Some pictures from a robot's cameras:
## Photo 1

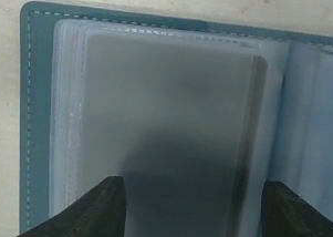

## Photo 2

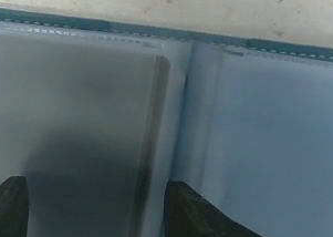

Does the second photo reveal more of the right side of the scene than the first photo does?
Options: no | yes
yes
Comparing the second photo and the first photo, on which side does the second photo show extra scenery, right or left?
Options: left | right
right
